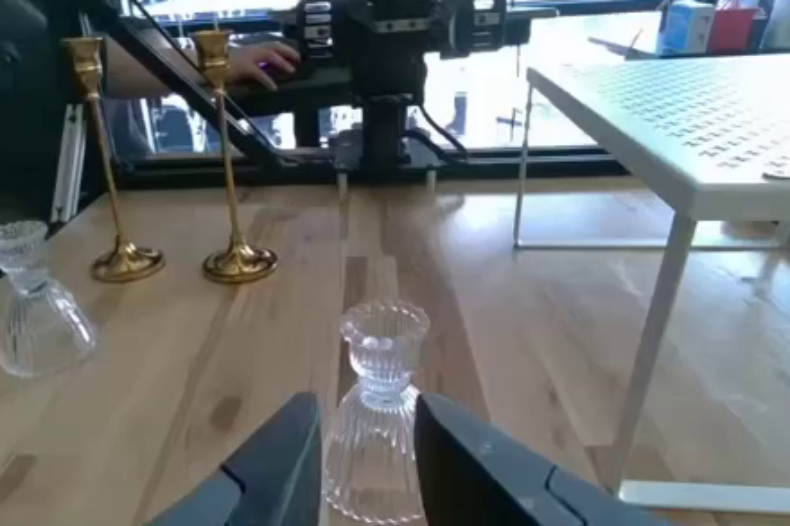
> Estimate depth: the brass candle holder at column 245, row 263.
511 millimeters
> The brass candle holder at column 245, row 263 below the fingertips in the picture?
no
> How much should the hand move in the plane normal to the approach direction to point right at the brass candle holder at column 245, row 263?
80 millimeters left and 79 millimeters down
